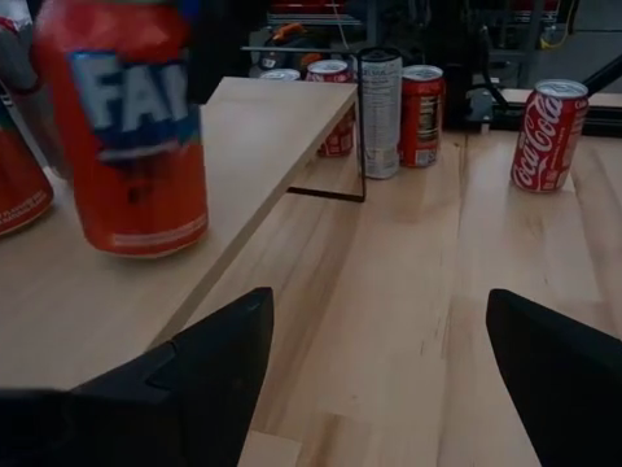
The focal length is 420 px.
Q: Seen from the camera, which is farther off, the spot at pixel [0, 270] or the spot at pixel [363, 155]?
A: the spot at pixel [363, 155]
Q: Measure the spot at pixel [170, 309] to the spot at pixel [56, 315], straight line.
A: 2.2 in
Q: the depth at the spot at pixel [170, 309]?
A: 8.3 in
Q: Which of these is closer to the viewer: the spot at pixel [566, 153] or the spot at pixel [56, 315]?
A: the spot at pixel [56, 315]
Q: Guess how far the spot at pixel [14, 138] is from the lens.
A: 10.3 in
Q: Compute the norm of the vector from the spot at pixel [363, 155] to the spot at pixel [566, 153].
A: 9.3 in
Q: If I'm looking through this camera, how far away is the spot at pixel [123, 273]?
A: 9.3 in
